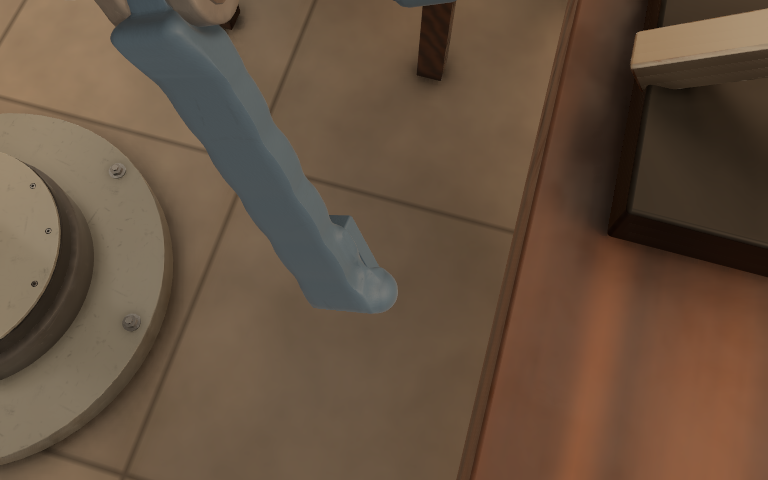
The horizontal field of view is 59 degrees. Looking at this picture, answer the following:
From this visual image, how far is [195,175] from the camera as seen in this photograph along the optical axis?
1.101 m

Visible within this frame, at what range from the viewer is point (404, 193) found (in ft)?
3.583

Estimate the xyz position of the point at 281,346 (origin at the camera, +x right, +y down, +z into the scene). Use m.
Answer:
(-0.150, 0.156, 1.000)

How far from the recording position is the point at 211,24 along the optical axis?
6.18 inches

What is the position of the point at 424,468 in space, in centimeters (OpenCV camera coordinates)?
(5.6, 31.5, 94.0)

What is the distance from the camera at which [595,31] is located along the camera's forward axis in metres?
0.305

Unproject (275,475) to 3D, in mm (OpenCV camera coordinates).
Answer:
(-149, 322, 935)

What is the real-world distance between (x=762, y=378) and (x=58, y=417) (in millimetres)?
900

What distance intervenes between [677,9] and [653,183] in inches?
3.19

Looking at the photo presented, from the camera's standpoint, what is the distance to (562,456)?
0.783 ft

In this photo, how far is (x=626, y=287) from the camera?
0.261 meters

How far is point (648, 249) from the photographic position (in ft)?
0.876

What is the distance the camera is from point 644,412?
24.4 centimetres

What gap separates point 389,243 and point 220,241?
0.861 feet

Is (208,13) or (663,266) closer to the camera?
(208,13)

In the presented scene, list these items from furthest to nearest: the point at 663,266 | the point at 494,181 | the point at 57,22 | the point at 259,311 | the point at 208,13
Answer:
the point at 57,22, the point at 494,181, the point at 259,311, the point at 663,266, the point at 208,13

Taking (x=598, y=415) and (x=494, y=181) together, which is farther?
(x=494, y=181)

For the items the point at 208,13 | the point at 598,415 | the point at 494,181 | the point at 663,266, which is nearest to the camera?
the point at 208,13

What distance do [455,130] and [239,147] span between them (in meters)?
0.978

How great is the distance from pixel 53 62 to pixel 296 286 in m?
0.595

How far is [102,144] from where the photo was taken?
42.05 inches

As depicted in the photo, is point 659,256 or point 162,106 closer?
point 659,256

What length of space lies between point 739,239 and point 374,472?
77.9 cm
